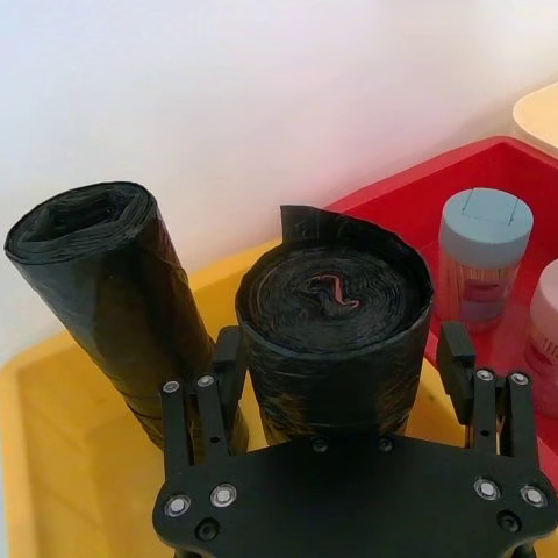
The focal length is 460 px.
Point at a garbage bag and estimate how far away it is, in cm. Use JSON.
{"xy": [333, 314], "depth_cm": 10.8}
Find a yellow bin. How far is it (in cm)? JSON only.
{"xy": [27, 400], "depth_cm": 21.9}
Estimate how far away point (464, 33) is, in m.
0.321
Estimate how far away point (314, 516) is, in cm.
10.1
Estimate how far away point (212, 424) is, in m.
0.132
